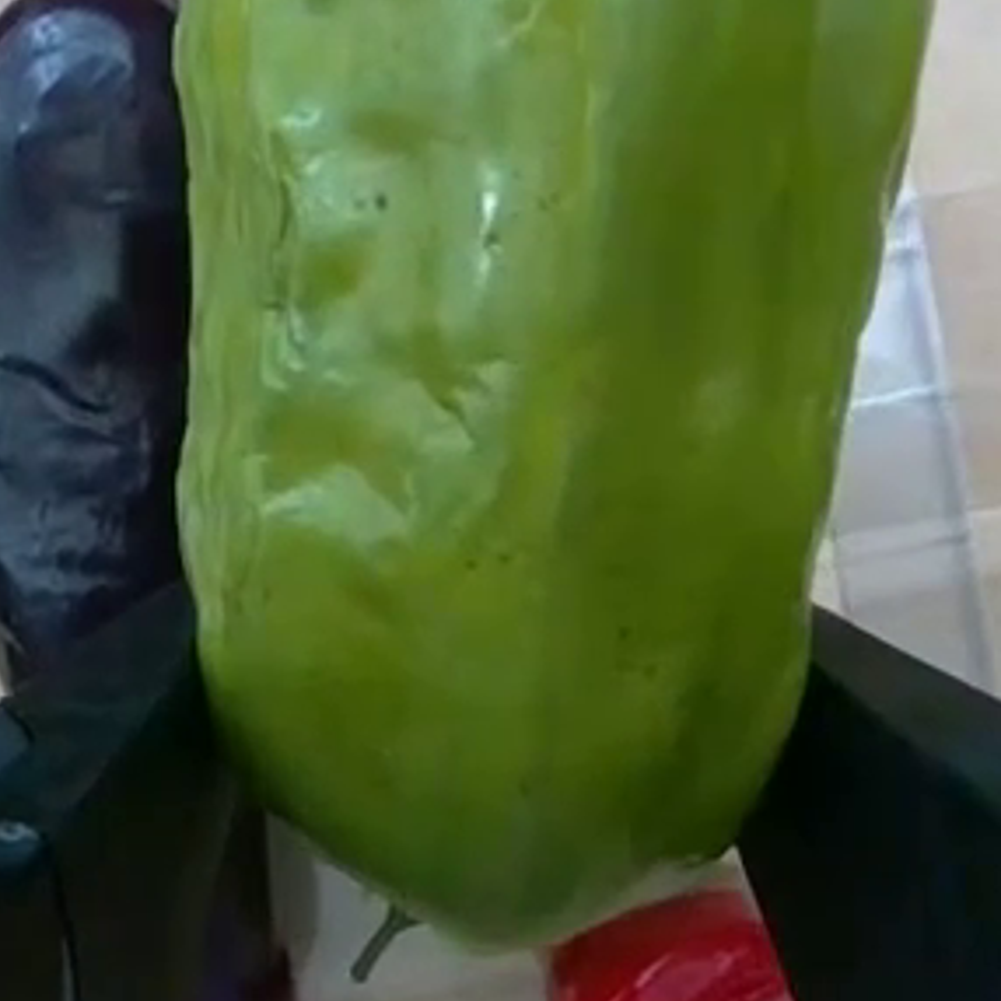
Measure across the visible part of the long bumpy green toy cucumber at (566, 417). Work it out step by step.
Physical size ≈ 4.6 cm
Endpoints: (190, 393), (843, 436)
Size in pixels = √((843 - 190)² + (436 - 393)²) = 654 px
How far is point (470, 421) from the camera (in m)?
0.070
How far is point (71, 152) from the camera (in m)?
0.135
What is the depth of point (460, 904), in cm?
8.0
